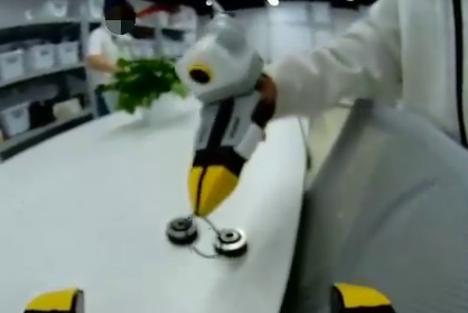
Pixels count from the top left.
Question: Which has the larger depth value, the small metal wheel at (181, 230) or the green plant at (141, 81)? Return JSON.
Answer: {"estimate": "green plant"}

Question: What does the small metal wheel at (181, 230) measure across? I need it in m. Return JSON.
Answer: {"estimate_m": 0.038}

